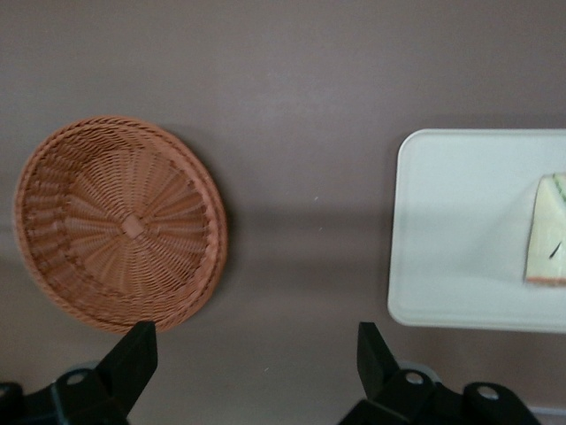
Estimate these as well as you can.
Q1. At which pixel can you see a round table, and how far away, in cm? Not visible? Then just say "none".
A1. none

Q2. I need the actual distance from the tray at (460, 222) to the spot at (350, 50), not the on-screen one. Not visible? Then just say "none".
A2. 26.5 centimeters

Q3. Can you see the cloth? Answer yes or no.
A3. no

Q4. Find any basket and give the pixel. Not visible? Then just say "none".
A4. (119, 222)

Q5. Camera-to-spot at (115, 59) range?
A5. 45.8 centimeters

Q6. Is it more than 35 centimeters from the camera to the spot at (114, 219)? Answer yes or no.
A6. yes

